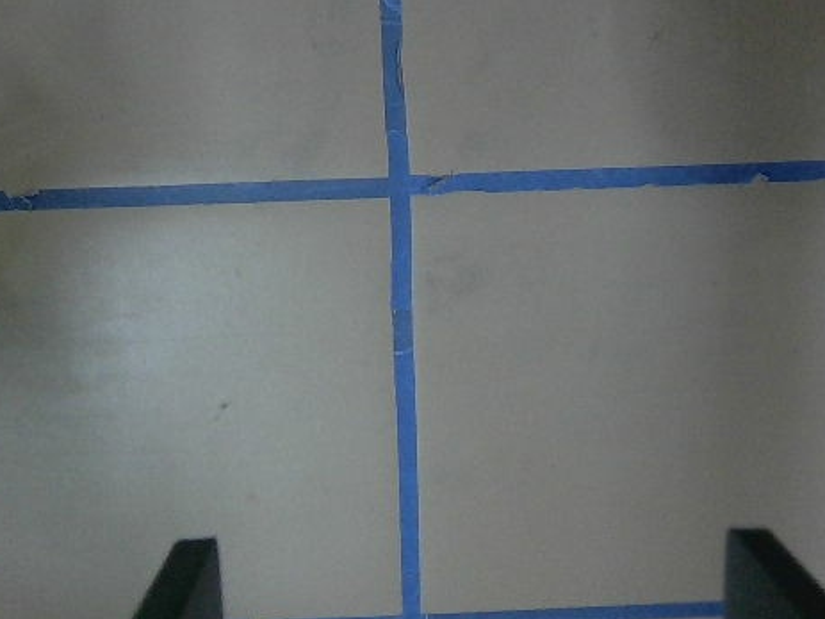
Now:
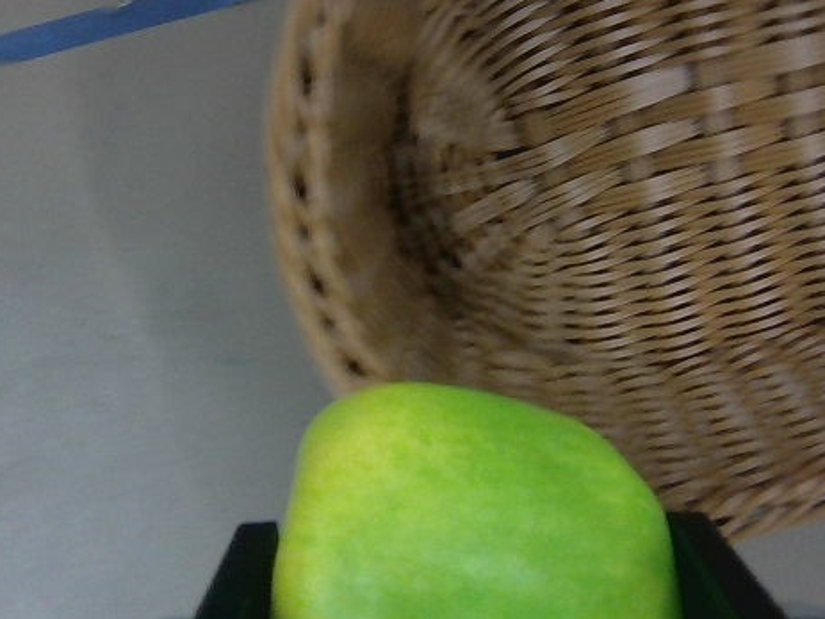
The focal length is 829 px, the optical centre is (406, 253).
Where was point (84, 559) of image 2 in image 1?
[510, 58]
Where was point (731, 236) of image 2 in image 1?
out of view
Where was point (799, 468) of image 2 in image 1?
out of view
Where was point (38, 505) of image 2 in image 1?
[492, 2]
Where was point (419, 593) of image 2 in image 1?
out of view
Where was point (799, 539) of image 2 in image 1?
out of view
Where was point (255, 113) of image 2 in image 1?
out of view
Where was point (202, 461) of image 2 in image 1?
[622, 2]
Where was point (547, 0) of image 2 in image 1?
out of view
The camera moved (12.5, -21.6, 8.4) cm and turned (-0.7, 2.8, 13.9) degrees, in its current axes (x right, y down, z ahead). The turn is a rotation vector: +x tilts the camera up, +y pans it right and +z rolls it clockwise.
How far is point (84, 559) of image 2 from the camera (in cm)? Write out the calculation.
Match in image 1: (510, 58)
Lens distortion: small
Without the rotation = (510, 58) rotated by (0.7, -2.8, -13.9) degrees = (419, 34)
Parallax in y = 34 - 559 = -525 px
Pixels from centre = 34 - 253 = -219 px
Depth = (focal length * move down - pixels from centre * move ahead) / parallax = (829 * (-21.6) - (-219) * 8.4) / (-525) = (-17906.4 - (-1839.6)) / (-525) = -16066.8 / (-525) = 30.6 cm
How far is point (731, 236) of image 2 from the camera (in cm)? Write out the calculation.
Match in image 1: out of view, so can't triangulate
Depth by eye: about 29.6 cm
